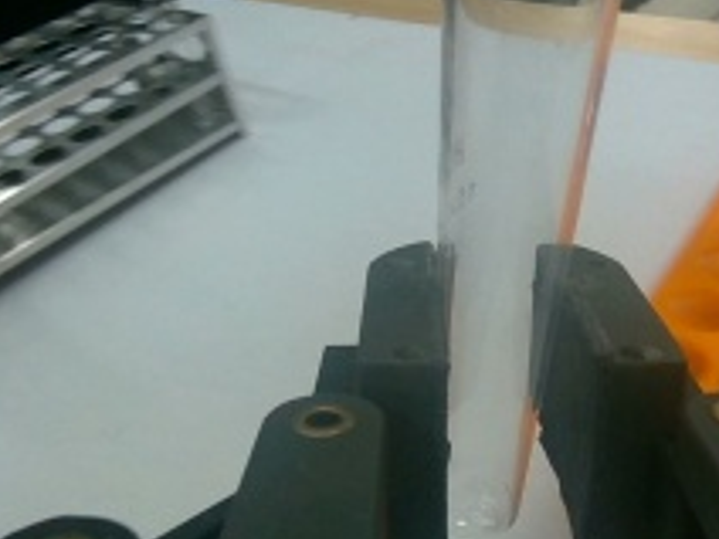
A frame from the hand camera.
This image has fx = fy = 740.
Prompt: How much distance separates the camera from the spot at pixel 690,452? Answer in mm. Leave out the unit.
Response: 69

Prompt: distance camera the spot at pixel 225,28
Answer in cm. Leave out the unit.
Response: 61.1

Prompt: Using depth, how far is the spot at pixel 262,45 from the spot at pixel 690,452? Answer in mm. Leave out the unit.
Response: 540

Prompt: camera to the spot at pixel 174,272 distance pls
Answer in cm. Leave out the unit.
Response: 36.4

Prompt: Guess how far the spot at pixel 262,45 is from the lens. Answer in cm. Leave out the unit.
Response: 56.7

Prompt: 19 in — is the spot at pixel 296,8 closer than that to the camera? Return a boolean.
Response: False

